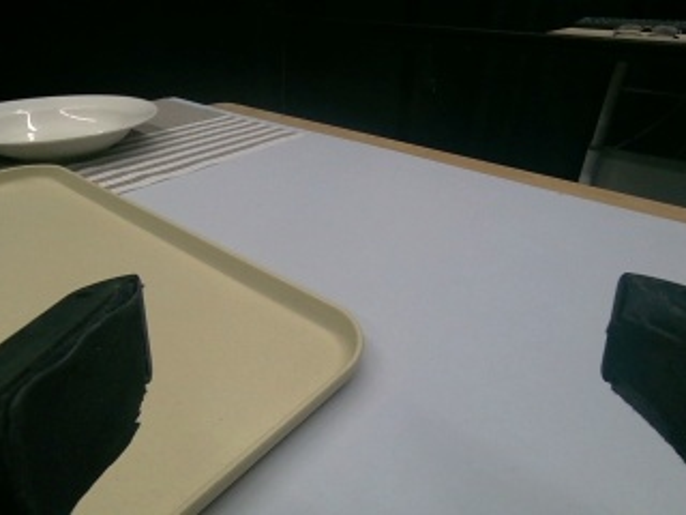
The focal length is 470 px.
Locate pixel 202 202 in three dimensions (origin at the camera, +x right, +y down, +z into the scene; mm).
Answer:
(-118, -46, 388)

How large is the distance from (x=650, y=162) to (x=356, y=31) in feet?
3.33

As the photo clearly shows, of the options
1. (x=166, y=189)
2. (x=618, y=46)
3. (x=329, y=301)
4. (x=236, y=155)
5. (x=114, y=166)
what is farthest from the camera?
(x=618, y=46)

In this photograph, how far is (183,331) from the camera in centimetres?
23.8

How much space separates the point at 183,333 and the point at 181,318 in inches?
0.55

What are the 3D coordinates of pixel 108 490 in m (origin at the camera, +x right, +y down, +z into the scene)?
(-0.083, 0.082, 0.162)

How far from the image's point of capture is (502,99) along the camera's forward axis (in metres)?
1.41

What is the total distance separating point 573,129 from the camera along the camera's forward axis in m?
1.44

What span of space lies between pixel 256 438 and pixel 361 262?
152 millimetres

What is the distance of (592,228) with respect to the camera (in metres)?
0.37

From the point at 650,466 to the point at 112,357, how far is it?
0.672 feet

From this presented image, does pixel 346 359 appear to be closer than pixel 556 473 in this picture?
No

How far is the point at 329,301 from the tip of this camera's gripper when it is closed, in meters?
0.13

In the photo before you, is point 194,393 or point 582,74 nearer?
point 194,393

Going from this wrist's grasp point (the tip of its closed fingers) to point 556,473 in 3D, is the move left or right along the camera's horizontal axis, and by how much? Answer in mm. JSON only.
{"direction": "right", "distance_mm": 76}

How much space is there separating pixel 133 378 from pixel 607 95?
158.5 cm

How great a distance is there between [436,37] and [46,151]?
3.291ft

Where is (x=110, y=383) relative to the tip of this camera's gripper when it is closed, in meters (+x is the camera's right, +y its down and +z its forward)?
(-0.042, 0.013, -0.042)

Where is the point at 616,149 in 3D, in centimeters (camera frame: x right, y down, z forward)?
(89.8, -35.6, 154.1)

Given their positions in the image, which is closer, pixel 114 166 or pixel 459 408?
pixel 459 408

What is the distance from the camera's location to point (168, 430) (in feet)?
0.61

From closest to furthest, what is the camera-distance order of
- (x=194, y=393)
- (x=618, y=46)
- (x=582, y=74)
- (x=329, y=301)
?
(x=194, y=393)
(x=329, y=301)
(x=618, y=46)
(x=582, y=74)

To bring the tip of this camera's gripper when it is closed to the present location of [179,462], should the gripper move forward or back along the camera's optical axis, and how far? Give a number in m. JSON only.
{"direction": "forward", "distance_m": 0.061}

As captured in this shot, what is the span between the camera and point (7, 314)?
0.24 meters

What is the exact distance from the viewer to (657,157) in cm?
149.1

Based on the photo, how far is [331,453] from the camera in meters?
0.18

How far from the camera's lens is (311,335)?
238 millimetres
